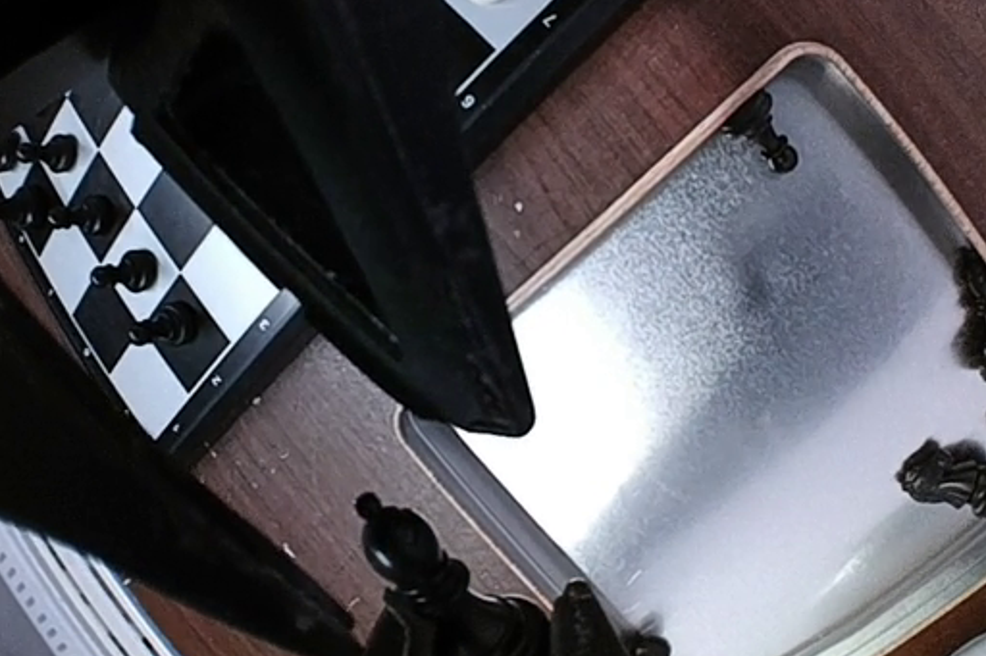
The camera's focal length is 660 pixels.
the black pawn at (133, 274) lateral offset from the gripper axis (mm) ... 127 left
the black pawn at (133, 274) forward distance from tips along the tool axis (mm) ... 129
